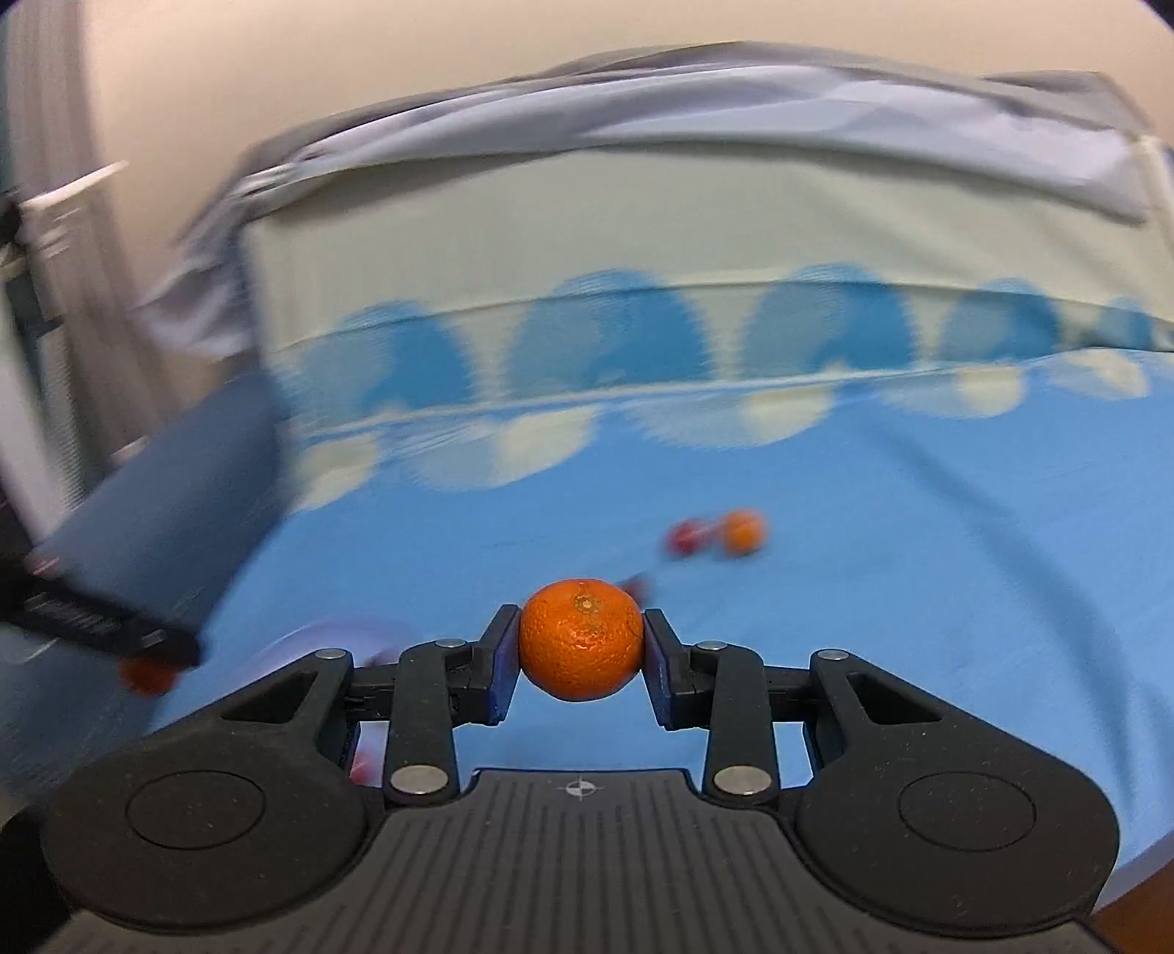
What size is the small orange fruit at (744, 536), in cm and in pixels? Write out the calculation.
Physical span ≈ 3.7 cm
Edges: (738, 509), (749, 553)
Apparent span = √((749 − 738)² + (553 − 509)²) = 45 px
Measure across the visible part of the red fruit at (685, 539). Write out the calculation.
Physical span ≈ 4.1 cm
Edges: (667, 548), (710, 527)
Apparent span = √((710 − 667)² + (548 − 527)²) = 48 px
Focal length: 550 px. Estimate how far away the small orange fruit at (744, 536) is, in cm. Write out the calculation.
Distance = focal length × physical span ÷ apparent span = 550 × 3.7 ÷ 45 = 45.2 cm
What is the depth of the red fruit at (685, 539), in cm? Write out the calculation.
Distance = focal length × physical span ÷ apparent span = 550 × 4.1 ÷ 48 = 47.0 cm
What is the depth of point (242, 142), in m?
0.690
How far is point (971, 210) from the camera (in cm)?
54.4
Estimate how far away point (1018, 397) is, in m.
0.536
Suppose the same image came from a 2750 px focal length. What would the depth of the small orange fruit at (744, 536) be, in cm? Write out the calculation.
Distance = focal length × physical span ÷ apparent span = 2750 × 3.7 ÷ 45 = 226.1 cm
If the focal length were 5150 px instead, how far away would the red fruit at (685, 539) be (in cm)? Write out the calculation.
Distance = focal length × physical span ÷ apparent span = 5150 × 4.1 ÷ 48 = 439.9 cm
